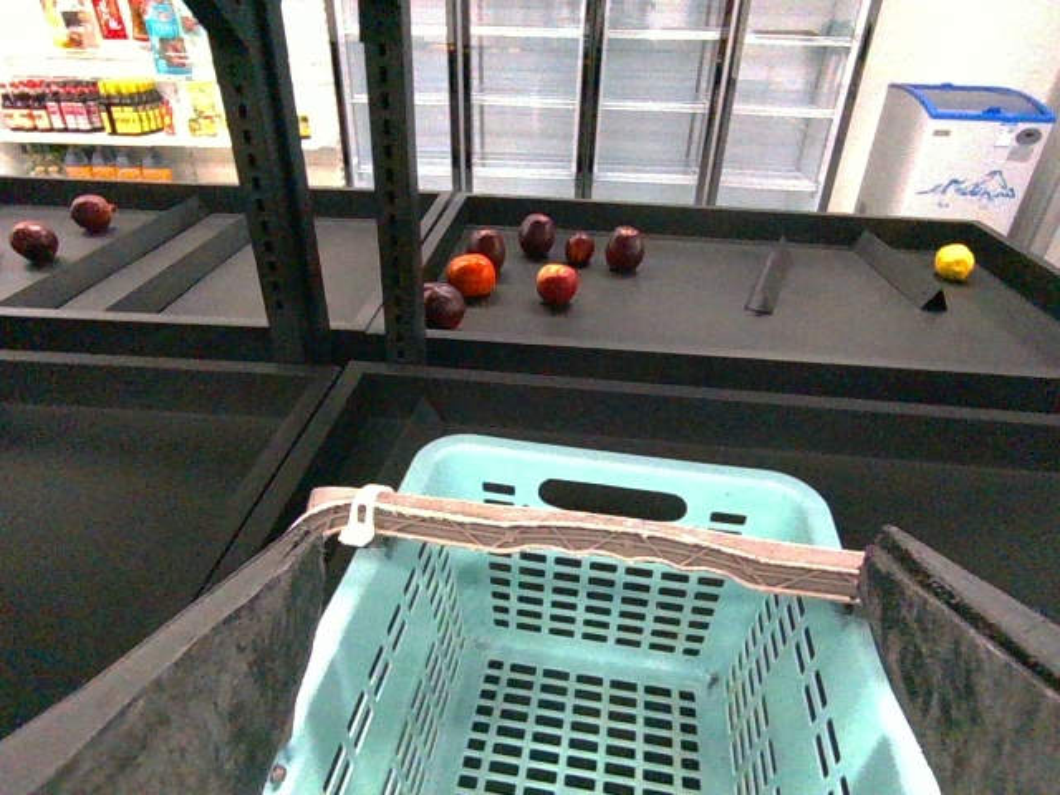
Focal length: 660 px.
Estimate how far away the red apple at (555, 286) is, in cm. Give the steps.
Physical size ≈ 7.6 cm
Endpoints: (549, 305), (562, 266)
Apparent size = √((562 − 549)² + (305 − 266)²) = 41 px
Depth = focal length × physical size / apparent size = 660 × 7.6 / 41 = 122.3 cm
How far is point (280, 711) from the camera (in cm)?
8.5
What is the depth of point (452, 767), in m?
0.469
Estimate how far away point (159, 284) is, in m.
1.203
